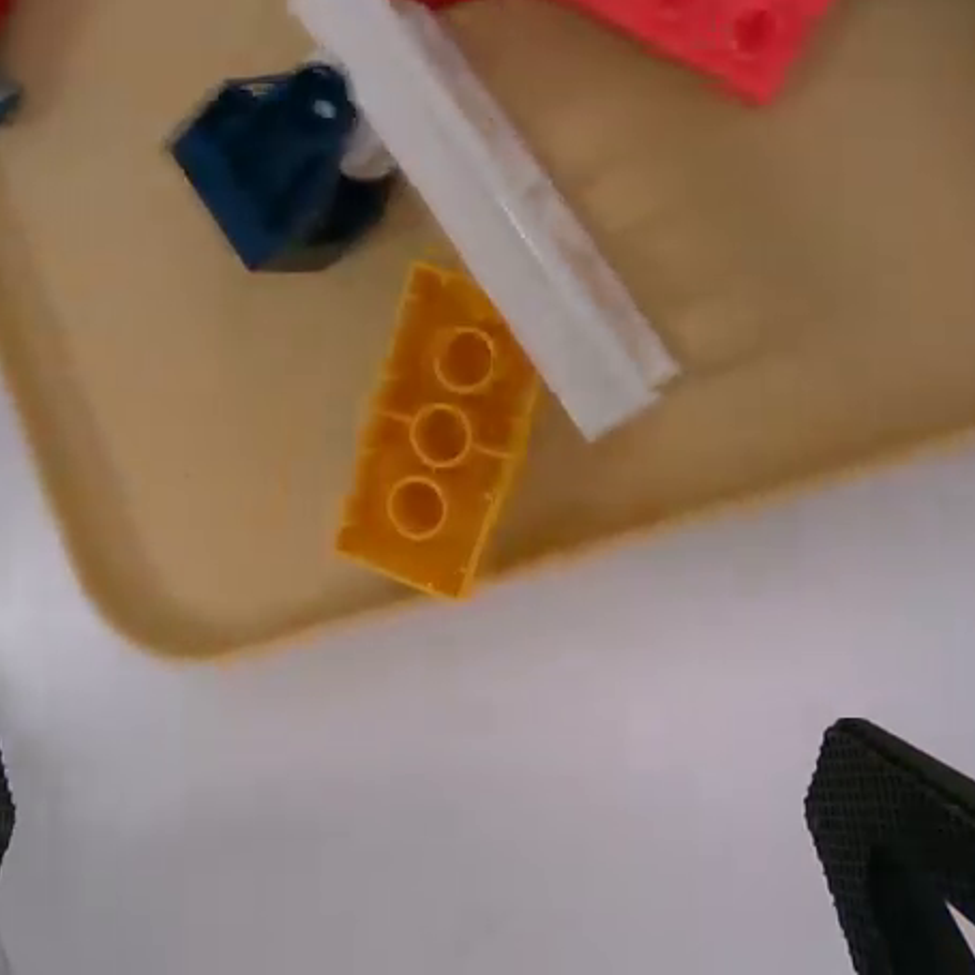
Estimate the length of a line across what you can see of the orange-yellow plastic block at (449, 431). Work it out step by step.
True size ≈ 3.3 cm
Opposite edges: (370, 408), (524, 454)
Size in the image = √((524 − 370)² + (454 − 408)²) = 161 px
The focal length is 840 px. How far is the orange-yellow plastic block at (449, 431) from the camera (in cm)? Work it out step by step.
Depth = focal length × true size ÷ size in the image = 840 × 3.3 ÷ 161 = 17.2 cm
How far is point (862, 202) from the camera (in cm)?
16.2
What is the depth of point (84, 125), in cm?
21.2
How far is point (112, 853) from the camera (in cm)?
24.3
